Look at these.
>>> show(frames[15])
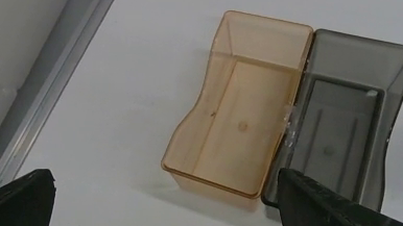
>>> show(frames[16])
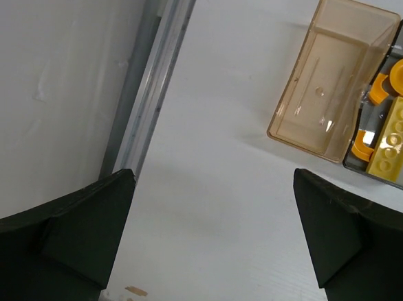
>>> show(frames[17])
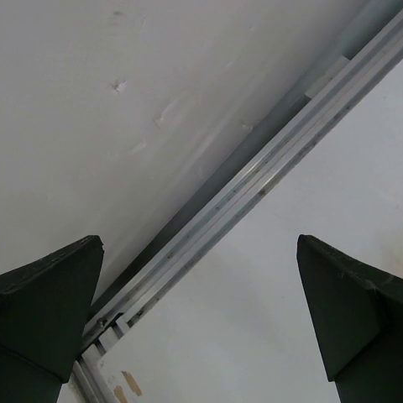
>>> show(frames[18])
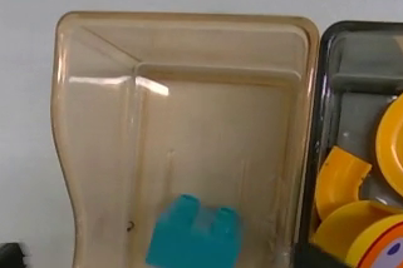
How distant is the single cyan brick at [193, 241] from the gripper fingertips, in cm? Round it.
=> 4 cm
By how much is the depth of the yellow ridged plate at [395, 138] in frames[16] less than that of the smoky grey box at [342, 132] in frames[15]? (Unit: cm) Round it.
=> 7 cm
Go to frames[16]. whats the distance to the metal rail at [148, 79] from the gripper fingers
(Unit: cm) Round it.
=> 29 cm
